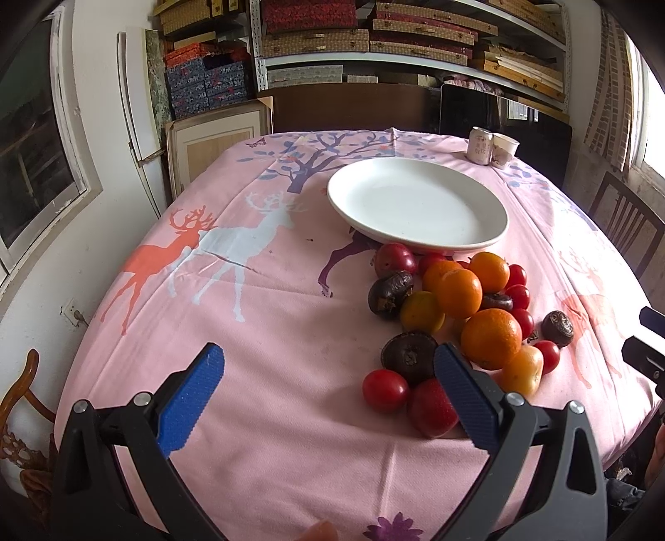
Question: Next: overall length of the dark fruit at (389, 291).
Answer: About 4.0 centimeters

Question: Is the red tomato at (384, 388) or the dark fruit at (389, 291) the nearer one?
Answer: The red tomato

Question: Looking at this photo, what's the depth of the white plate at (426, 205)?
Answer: About 34.5 centimeters

